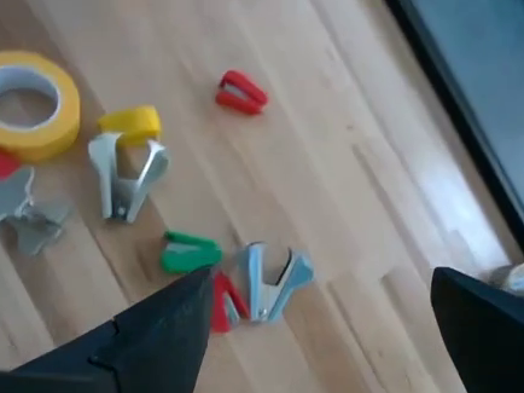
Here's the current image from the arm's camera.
relative position of the yellow-orange tape roll located at (17, 103) wrt fingertips in gripper coords
Answer in a sentence. To bring the fingertips to the yellow-orange tape roll located at (17, 103), the gripper must move 0.188 m left, 0.035 m up and 0.160 m forward.
